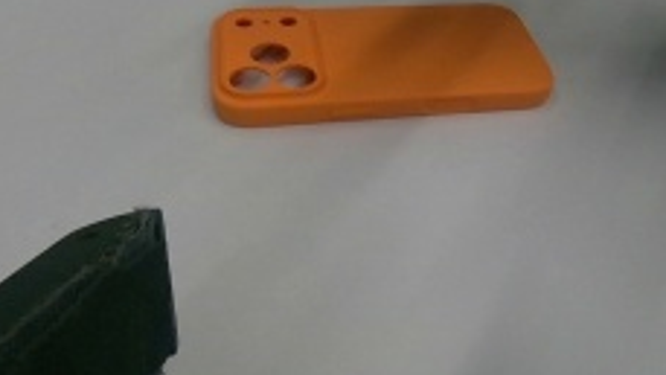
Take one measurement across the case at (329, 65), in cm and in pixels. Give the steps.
Actual size ≈ 15.2 cm
Opposite edges: (210, 67), (544, 62)
Size in pixels = √((544 - 210)² + (67 - 62)²) = 334 px
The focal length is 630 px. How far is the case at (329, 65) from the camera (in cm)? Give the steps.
Depth = focal length × actual size / size in pixels = 630 × 15.2 / 334 = 28.7 cm
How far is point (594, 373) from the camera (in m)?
0.203
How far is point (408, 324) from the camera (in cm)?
20.7
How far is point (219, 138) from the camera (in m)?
0.256
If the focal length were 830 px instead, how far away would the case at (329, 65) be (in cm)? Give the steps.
Depth = focal length × actual size / size in pixels = 830 × 15.2 / 334 = 37.8 cm
